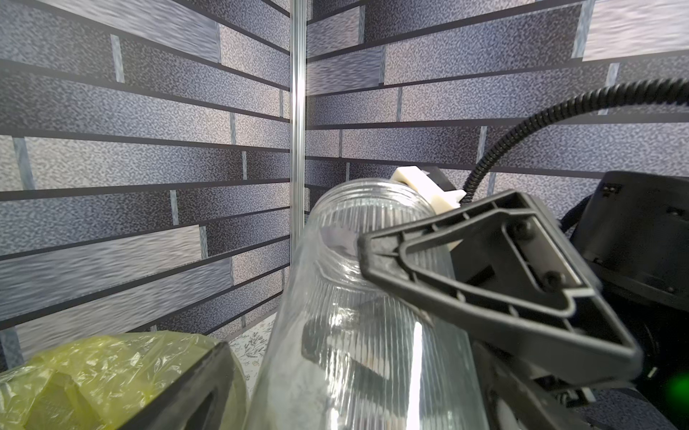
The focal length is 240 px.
Estimate the camera's range to point (313, 197). Measure in mm. Roughly is fine. Format: JSON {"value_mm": 771}
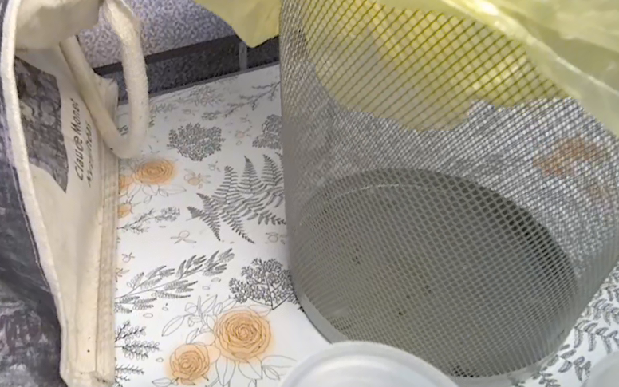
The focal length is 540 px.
Estimate the camera's range to point (206, 175). Measure in mm. Roughly is fine. Format: JSON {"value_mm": 498}
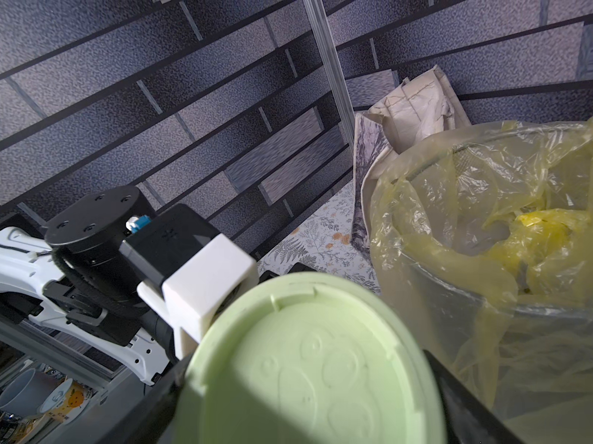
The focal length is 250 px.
Estimate the camera's range to point (391, 389). Measure in mm. Roughly is fine. Format: JSON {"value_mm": 75}
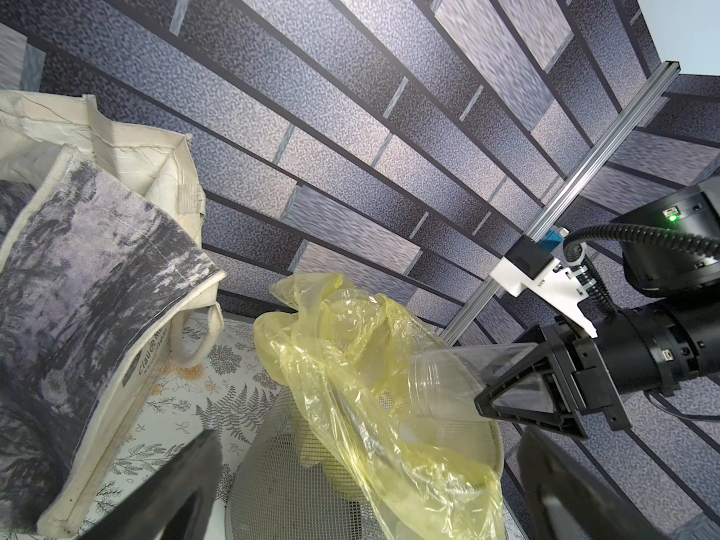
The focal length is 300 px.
Estimate the camera's range to point (541, 77). Measure in mm. Roughly is fine. Format: JSON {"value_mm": 632}
